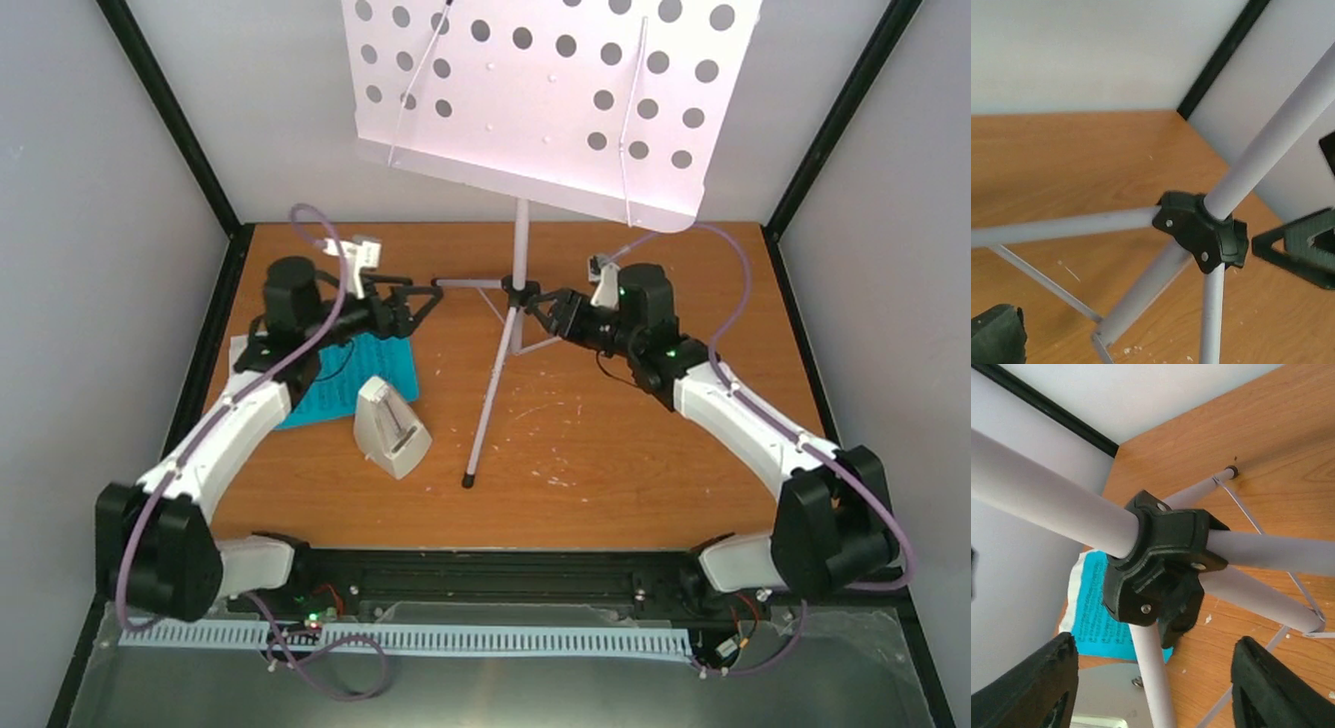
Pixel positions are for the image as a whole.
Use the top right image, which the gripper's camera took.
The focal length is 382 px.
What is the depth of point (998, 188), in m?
0.461
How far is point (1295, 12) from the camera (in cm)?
76.9
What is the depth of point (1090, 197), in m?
0.539
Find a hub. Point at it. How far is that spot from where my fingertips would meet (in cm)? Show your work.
Where the fingertips would meet: pixel (1193, 328), depth ≈ 9.5 cm
Hub: pixel (1201, 232), depth ≈ 24.0 cm
Ahead = object depth − fingertip depth = 24.0 − 9.5 = 14.5 cm
Right of the fingertips ≈ 0.7 cm
Down from the fingertips ≈ -0.8 cm
Distance = √(ahead² + right² + down²) = √(14.5² + 0.7² + (-0.8)²) = 14.5 cm
